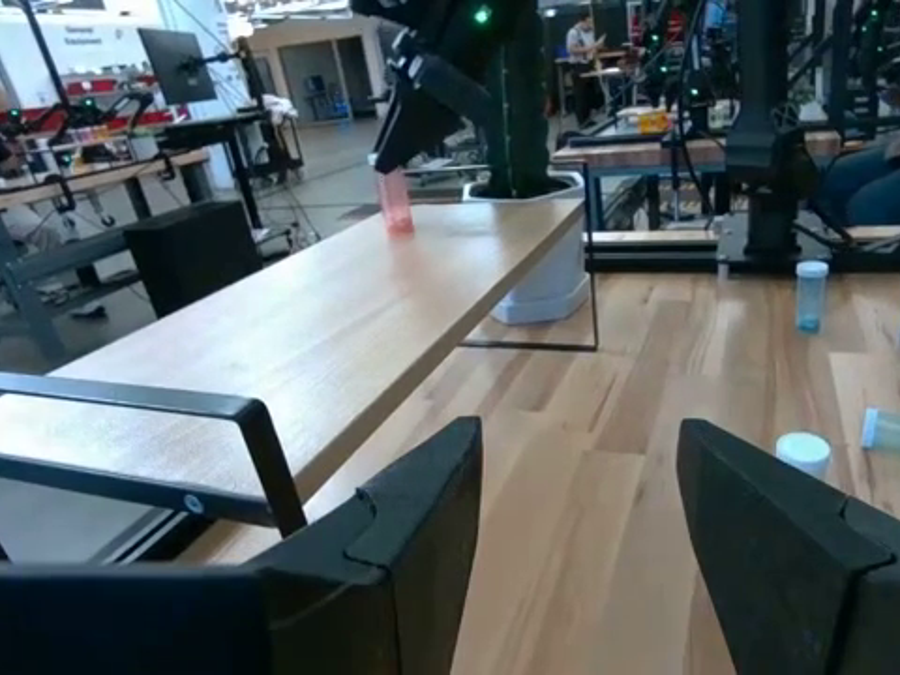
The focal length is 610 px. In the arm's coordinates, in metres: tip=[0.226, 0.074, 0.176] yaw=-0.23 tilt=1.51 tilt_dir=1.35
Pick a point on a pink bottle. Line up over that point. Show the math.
Pink bottle: pixel (396, 203)
Going straight down, the gripper lands: below the image
Error right in the image ≈ -0.127 m
Error up in the image ≈ 0.401 m
Image right, in the arm's axes = (cos(yaw), sin(yaw)) = (cos(-0.23), sin(-0.23)) = (0.974, -0.228)
Image up, in the arm's axes = (-sin(yaw), cos(yaw)) = (0.228, 0.974)
Move = error right · image right + error up · image up = -0.127 · (0.974, -0.228) + 0.401 · (0.228, 0.974) = (-0.032, 0.420) m
New position = tip + move = (0.226, 0.074) + (-0.032, 0.420) = (0.194, 0.494) m
Length of the move = √((-0.032)² + 0.420²) = 0.421 m
Already lined up (within 0.02 m)? 0.421 ≥ 0.02, so no
